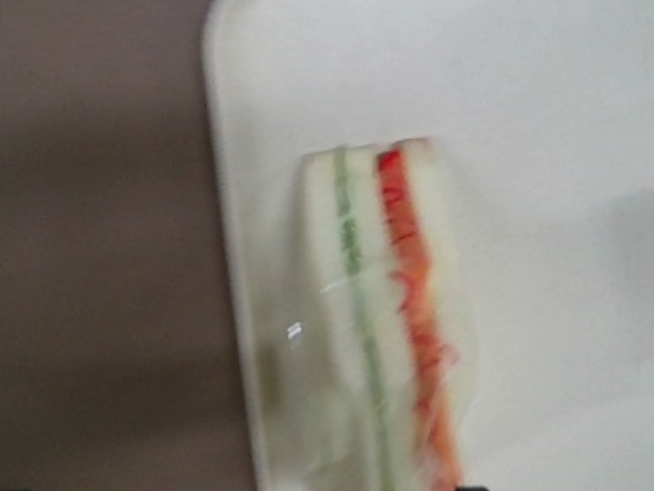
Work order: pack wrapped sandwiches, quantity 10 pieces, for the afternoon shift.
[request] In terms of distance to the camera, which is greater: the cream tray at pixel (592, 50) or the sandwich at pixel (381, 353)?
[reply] The cream tray
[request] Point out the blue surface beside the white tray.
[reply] The surface beside the tray is brown, not blue.
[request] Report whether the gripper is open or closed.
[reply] The gripper can't be made out in this photo, so I can't tell whether it is open or closed.
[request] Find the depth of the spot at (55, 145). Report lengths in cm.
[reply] 27.4 centimeters
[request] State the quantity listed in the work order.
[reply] 10 pieces
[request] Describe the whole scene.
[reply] A wrapped sandwich with white bread and layers of green and red-orange filling sits on a white or cream tray with a rounded corner. The tray rests against a brown surface on the left, and the image is somewhat blurry.
